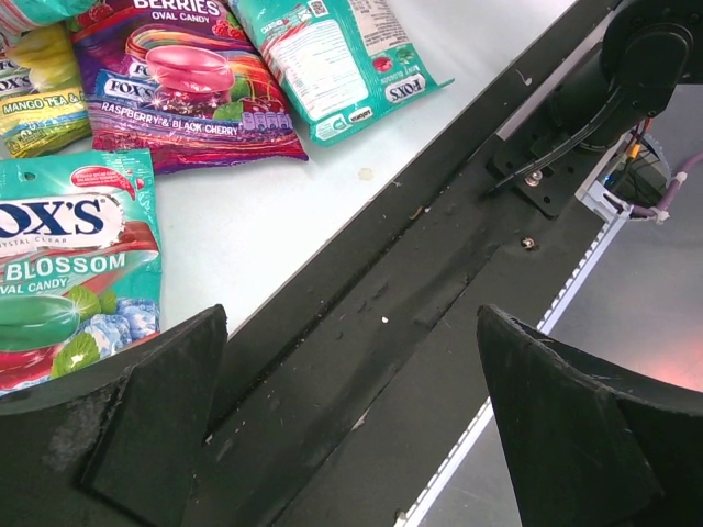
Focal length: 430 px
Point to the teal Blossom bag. (x=66, y=264)
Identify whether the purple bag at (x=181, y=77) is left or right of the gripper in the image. Left.
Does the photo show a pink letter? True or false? False.
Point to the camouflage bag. Camouflage bag not visible.
